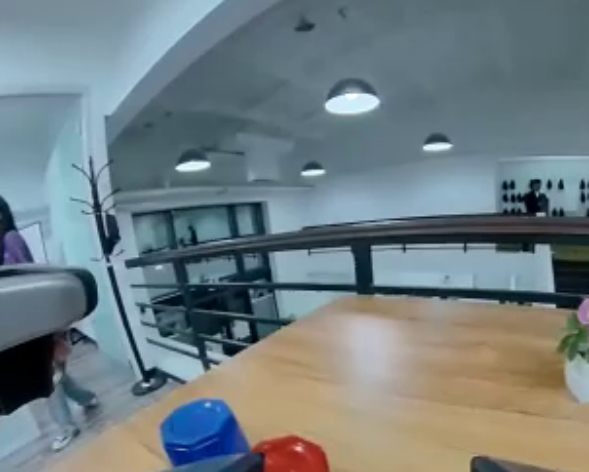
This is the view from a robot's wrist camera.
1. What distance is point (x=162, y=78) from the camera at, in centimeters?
200.0 cm.
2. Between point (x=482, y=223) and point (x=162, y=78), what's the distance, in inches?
84.8 in.
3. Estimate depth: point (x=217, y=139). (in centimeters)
580.5 cm.
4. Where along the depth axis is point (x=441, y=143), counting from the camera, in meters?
4.999 m.
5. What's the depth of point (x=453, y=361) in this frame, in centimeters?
42.0 cm.
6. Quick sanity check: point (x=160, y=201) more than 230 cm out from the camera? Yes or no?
Yes.
